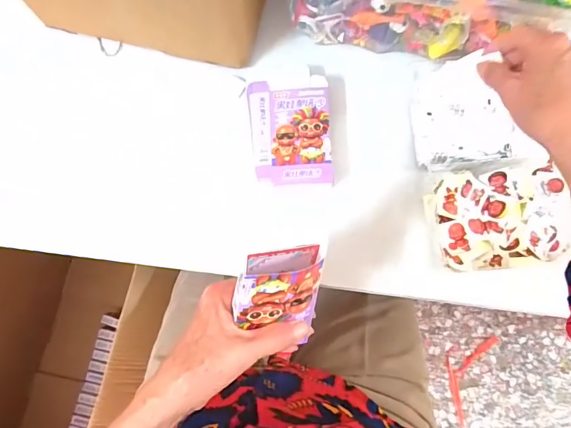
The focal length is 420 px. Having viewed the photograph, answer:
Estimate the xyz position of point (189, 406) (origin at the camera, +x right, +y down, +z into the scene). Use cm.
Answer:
(-6.7, 13.4, 29.2)

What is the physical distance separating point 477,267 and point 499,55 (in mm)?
203

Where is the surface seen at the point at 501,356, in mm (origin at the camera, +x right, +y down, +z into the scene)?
(562, 371, 1088)

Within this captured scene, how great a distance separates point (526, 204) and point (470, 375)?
80.8 centimetres

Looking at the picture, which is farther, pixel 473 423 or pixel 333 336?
pixel 473 423

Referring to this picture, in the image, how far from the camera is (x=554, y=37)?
32.5 centimetres

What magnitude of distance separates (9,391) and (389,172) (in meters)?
0.91

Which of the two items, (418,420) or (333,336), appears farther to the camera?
(333,336)

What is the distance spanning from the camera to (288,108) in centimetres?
46.3

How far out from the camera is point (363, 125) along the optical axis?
0.49m

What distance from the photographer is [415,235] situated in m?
0.45

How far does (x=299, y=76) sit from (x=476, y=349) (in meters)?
0.93

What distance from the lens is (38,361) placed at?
0.99m

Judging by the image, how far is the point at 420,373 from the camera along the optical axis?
0.53 meters

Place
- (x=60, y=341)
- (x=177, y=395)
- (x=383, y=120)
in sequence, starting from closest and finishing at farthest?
(x=177, y=395)
(x=383, y=120)
(x=60, y=341)

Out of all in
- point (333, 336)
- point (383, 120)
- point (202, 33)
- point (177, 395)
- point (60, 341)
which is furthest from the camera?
point (60, 341)

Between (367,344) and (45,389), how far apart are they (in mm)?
847

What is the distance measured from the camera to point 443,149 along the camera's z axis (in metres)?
0.45

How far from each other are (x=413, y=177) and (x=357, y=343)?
236 mm

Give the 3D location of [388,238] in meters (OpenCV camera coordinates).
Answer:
(0.112, 0.027, 0.459)

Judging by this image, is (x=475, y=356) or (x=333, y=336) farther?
(x=475, y=356)

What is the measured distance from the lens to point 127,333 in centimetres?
61.7

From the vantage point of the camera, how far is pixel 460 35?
0.44 metres
